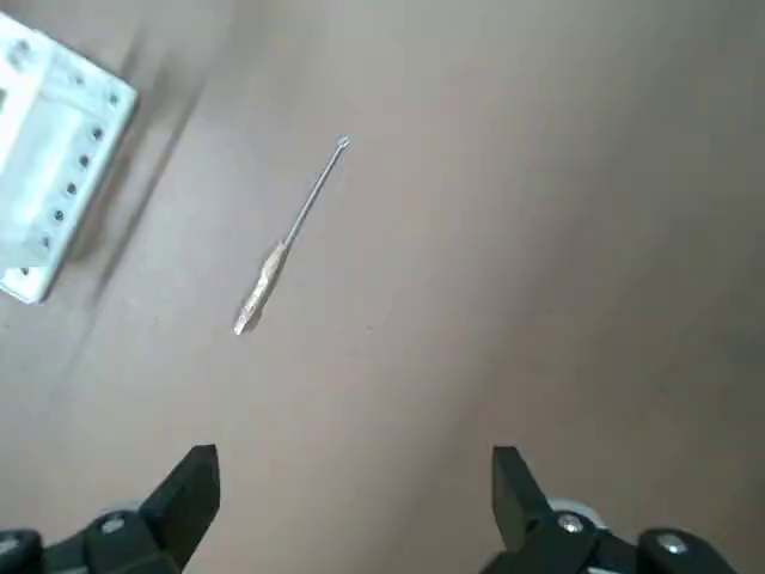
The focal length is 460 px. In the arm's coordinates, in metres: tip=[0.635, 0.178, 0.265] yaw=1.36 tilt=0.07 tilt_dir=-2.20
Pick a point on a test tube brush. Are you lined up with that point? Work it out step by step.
Test tube brush: at (288, 245)
Going straight down, the gripper lands at: (394, 325)
Offset right in the image ≈ -0.093 m
Offset up in the image ≈ 0.071 m
Image right, in the arm's axes = (cos(yaw), sin(yaw)) = (cos(1.36), sin(1.36)) = (0.209, 0.978)
Image up, in the arm's axes = (-sin(yaw), cos(yaw)) = (-0.978, 0.209)
Move = offset right × image right + offset up × image up = -0.093 × (0.209, 0.978) + 0.071 × (-0.978, 0.209) = (-0.089, -0.076) m
New position = tip + move = (0.635, 0.178) + (-0.089, -0.076) = (0.546, 0.102) m
Distance to move = √((-0.089)² + (-0.076)²) = 0.117 m
Lined up (within 0.02 m)? 0.117 ≥ 0.02, so no
